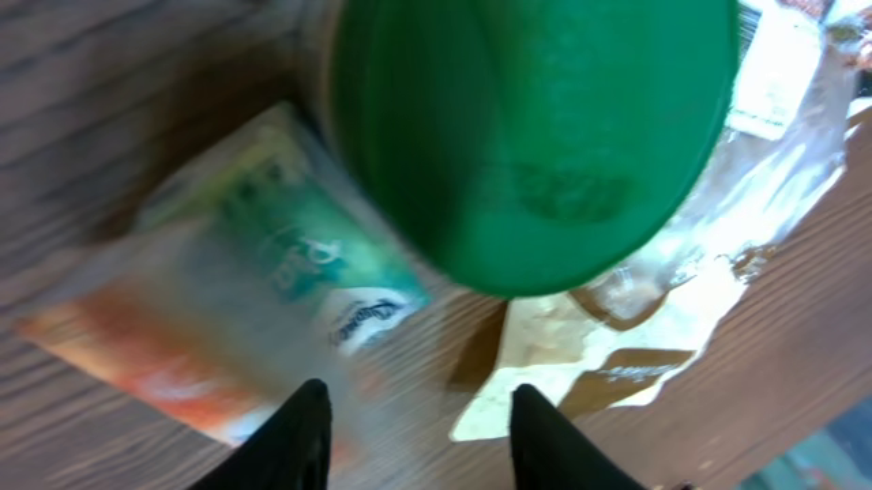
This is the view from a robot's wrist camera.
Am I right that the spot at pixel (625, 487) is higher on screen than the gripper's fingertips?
no

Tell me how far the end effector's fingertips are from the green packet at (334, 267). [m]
0.050 m

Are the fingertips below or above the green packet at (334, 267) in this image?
below

